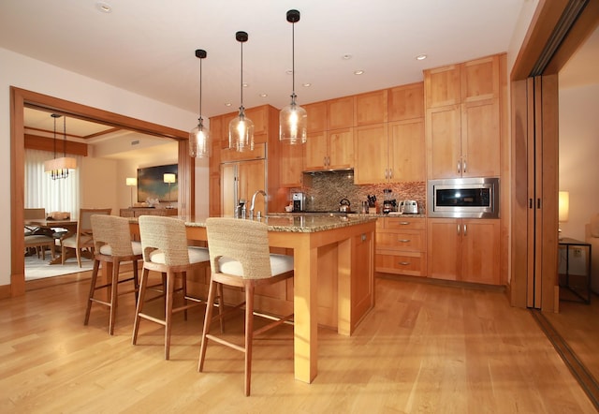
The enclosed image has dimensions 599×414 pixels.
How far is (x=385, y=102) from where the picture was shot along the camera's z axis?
3.99 meters

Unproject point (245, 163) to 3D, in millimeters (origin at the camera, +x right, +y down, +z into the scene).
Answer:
(-931, -753, 4871)

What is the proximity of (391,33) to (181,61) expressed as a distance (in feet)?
7.61

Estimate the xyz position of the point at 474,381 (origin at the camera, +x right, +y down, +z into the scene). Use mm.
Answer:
(959, 954, 1538)

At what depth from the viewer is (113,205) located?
8.40m

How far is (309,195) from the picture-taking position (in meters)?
5.05

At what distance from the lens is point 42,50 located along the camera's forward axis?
3002mm

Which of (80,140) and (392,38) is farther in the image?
(80,140)

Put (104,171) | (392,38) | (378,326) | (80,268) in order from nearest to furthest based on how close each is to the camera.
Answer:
(378,326) → (392,38) → (80,268) → (104,171)

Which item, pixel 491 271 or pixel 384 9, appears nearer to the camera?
pixel 384 9

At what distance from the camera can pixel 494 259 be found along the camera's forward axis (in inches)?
121

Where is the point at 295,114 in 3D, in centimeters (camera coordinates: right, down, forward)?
(-4, -78, 238)

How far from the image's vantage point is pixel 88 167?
7758 mm

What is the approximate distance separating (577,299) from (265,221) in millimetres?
3121

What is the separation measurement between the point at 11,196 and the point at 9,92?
43.9 inches

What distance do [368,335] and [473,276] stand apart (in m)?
1.83

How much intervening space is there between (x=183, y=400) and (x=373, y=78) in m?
3.82

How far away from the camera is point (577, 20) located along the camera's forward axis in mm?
1809

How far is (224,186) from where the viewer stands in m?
5.13

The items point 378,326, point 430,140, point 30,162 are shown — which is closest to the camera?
point 378,326

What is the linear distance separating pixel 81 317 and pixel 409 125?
4192 mm

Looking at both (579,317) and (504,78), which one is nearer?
(579,317)

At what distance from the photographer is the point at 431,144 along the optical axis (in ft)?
11.3
